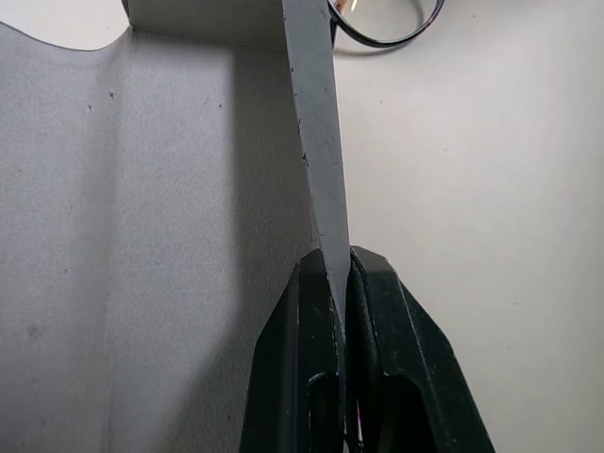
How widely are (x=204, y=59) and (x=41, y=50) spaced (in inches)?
2.43

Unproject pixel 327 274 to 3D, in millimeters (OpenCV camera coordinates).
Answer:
(5, 10, 76)

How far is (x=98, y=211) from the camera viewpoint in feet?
0.351

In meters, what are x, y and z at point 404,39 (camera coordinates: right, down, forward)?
(0.041, -0.075, 0.149)

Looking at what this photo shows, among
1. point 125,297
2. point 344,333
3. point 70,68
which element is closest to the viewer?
point 344,333

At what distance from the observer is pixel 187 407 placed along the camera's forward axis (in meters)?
0.089

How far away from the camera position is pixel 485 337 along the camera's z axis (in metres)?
0.109

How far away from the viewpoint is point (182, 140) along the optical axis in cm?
12.2

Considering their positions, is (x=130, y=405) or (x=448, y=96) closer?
(x=130, y=405)

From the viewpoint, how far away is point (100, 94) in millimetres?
129

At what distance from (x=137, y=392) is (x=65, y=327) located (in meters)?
0.025

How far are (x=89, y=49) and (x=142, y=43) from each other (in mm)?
21

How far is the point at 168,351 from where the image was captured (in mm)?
93

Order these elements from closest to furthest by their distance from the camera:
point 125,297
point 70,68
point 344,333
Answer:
point 344,333, point 125,297, point 70,68

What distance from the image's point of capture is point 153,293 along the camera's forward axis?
0.098 meters

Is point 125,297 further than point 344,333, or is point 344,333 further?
point 125,297

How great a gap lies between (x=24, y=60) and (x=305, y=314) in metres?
0.144

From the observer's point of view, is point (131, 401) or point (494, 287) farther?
point (494, 287)

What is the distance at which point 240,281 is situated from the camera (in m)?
0.102

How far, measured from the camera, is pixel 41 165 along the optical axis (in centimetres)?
11.6

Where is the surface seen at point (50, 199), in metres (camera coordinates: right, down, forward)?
(-0.074, -0.008, 0.109)
